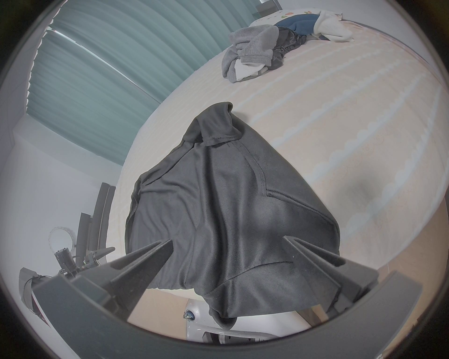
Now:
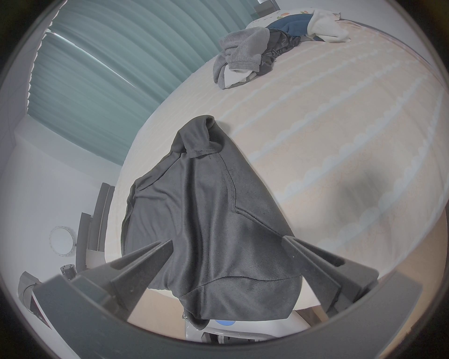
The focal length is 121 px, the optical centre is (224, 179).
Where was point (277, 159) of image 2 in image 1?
[301, 144]
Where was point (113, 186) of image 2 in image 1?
[113, 186]
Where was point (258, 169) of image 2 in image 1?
[283, 153]
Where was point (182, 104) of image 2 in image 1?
[188, 99]
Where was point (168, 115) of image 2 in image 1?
[173, 110]
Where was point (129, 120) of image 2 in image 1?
[129, 119]
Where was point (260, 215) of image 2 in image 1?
[294, 195]
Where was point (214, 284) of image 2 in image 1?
[245, 276]
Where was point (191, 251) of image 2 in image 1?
[216, 242]
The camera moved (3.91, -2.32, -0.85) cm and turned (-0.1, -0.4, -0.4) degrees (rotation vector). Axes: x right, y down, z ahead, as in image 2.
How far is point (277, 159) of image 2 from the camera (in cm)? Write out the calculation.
Match in image 1: (301, 144)
Lens distortion: too large to triangulate
Depth ≈ 16.1 cm
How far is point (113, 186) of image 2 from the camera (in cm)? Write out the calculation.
Match in image 1: (113, 186)
Lens distortion: too large to triangulate
Depth ≈ 182.2 cm
